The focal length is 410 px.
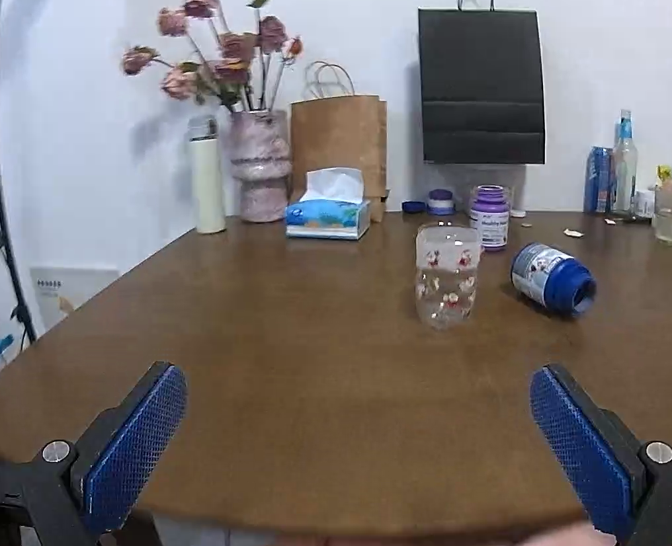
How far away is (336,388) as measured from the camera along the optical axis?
31.5cm

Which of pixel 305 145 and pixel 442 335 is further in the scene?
pixel 305 145

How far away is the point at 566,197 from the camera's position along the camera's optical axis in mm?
870

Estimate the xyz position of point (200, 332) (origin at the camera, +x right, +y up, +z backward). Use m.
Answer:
(-0.141, -0.063, -0.406)

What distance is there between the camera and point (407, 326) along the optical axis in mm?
403

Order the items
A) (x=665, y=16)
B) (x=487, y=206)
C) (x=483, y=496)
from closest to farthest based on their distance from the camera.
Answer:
1. (x=483, y=496)
2. (x=487, y=206)
3. (x=665, y=16)

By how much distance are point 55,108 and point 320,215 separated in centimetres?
89.7

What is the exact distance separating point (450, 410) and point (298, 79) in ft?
2.596

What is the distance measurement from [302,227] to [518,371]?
1.570ft

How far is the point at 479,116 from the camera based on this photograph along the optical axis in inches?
28.18

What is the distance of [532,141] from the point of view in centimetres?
70.5

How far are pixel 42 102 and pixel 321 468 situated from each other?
4.114 feet

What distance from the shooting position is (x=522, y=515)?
18.2 cm

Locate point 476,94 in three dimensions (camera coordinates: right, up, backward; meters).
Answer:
(0.271, 0.344, -0.703)

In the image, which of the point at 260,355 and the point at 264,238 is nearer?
the point at 260,355

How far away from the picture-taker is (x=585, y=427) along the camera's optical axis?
7.4cm

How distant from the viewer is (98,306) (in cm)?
46.8

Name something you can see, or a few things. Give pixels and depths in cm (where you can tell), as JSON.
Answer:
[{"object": "clear cup", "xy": [445, 281]}, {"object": "table", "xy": [293, 355], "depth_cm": 36.5}, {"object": "blue container", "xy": [551, 281], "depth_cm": 39.1}, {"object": "purple jar", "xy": [490, 217], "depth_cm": 59.2}]
